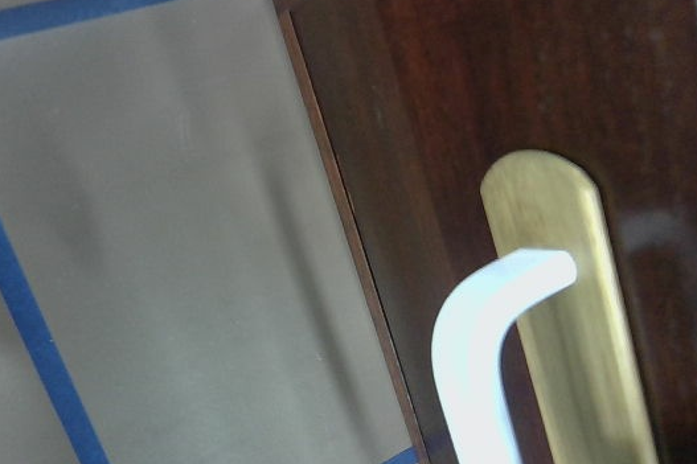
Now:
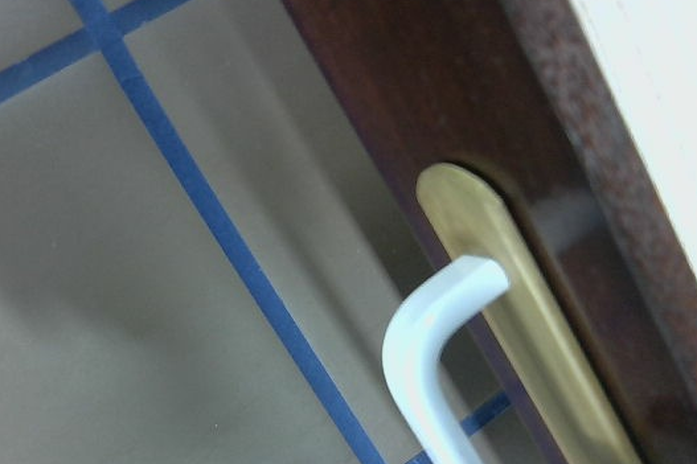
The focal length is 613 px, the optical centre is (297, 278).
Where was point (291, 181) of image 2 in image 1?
[107, 251]
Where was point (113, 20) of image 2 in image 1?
out of view
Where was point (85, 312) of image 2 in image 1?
out of view
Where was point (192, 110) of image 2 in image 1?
[3, 152]
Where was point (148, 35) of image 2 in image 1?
out of view
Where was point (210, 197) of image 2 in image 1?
[6, 252]
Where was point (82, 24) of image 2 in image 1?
out of view
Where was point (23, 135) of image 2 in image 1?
out of view
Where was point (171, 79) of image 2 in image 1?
out of view
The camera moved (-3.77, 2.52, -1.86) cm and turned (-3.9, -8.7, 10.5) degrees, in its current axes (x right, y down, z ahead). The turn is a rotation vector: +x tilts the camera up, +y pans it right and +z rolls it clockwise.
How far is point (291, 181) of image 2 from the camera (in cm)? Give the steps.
Match in image 1: (107, 251)
Lens distortion: small
Corrected for the turn = (107, 251) rotated by (3.9, 8.7, -10.5) degrees = (199, 237)
Shift in x = 199 - 291 = -92 px
Pixels from centre = 199 - 297 = -98 px
Depth = (focal length * move right - pixels from centre * move ahead) / shift = (613 * (-3.77) - (-98) * (-1.86)) / (-92) = (-2311.01 - 182.28) / (-92) = -2493.29 / (-92) = 27.1 cm
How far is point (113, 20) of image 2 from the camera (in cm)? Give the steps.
Match in image 1: out of view, so can't triangulate
Depth: about 24.6 cm
